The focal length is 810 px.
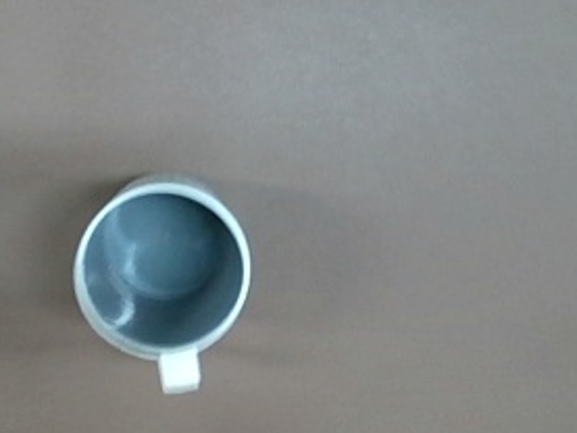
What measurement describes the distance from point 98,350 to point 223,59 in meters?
0.186

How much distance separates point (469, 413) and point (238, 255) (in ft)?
0.610

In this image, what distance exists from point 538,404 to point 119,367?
0.833ft

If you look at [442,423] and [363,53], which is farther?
[442,423]

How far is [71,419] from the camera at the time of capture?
0.476 metres

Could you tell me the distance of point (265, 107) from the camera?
0.462 metres

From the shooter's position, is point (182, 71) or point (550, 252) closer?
point (182, 71)

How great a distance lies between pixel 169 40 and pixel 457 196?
18.8 centimetres

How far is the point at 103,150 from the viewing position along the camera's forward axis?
45.4cm

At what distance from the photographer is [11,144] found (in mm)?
447

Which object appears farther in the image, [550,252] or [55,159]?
[550,252]

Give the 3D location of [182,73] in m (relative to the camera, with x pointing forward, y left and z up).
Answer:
(0.453, 0.061, 0.081)

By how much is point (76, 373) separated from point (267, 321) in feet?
0.391

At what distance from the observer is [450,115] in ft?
1.561

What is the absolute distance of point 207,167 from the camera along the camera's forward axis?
0.464m

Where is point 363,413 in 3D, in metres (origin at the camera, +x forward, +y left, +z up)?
(0.497, -0.044, -0.119)

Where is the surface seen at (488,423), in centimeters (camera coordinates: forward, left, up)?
(50.7, -12.0, -12.6)

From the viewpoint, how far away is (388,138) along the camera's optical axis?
18.64 inches

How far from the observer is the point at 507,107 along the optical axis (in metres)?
0.479

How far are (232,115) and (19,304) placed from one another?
16.7cm

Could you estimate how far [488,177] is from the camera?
1.588 ft
